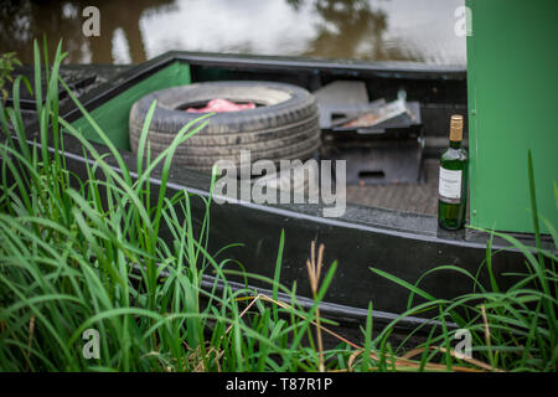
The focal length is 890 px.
Operator: If I drew a straight line from point (486, 251) to the green glass bottle at (453, 180), how long would it be, in centimeters?
Robot: 23 cm
Operator: I want to know how far the pink cloth is from the camera. Use centimeters.
Robot: 324 cm
Operator: Please report the distance between the lens and the green glass bottle at (453, 180). Use centimeters.
Robot: 232 cm
Operator: Tell me by how much point (360, 154) is farther from the camera than point (486, 251). Use centimeters.
Robot: 123 cm
Operator: For this image, determine the depth of the spare tire at (231, 128). Use centimeters.
Robot: 288 cm
Operator: I want to know how far the spare tire at (231, 128) is from point (360, 154). Use centimeters.
Robot: 71 cm
Operator: From this vantage point, how far off is point (79, 323), in centimeters?
Robot: 200 cm
Operator: Depth estimate for point (335, 98), please. Use centimeters.
Robot: 359 cm
